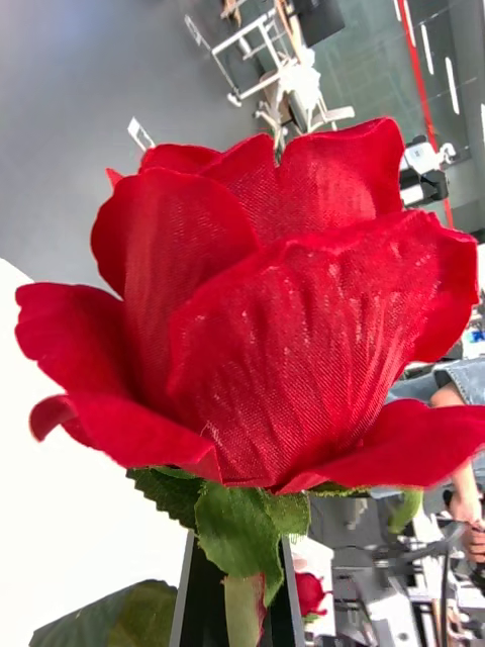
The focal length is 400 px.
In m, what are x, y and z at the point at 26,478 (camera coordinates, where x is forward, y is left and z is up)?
(0.406, 0.221, -0.160)

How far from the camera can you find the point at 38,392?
0.44 m

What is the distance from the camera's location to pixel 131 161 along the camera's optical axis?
2.09 metres

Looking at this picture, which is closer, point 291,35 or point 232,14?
point 291,35

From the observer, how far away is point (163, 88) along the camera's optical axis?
2.65m

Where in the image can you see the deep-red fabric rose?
(263, 325)

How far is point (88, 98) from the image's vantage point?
75.40 inches

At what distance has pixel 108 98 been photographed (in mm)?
2067

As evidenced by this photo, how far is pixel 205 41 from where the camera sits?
3.64m

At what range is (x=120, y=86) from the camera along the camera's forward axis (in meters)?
2.20

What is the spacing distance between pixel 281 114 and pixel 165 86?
236.3cm

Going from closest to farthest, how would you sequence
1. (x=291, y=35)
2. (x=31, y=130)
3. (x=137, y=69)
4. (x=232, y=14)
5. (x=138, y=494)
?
(x=138, y=494), (x=31, y=130), (x=137, y=69), (x=291, y=35), (x=232, y=14)

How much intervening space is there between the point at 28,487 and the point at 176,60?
3360mm

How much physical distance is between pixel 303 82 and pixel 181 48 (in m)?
1.86

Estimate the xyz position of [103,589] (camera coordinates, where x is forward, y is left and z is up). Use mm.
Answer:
(446, 156, -303)

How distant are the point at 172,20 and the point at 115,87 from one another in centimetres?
147.4

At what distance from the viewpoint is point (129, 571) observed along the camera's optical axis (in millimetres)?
483

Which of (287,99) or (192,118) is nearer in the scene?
(192,118)
